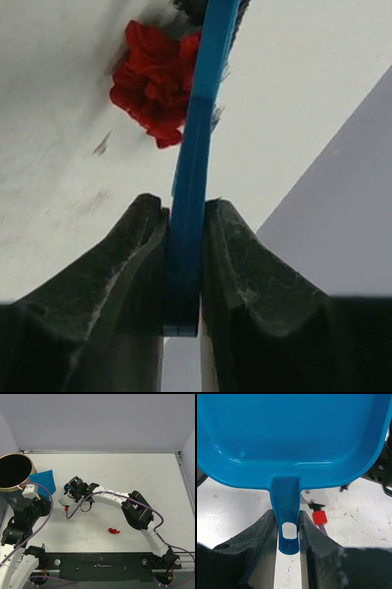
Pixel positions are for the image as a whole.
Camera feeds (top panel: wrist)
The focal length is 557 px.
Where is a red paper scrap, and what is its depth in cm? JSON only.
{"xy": [154, 82], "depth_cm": 19.2}
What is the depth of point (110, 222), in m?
0.278
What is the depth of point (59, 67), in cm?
17.9
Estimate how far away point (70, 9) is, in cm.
16.5
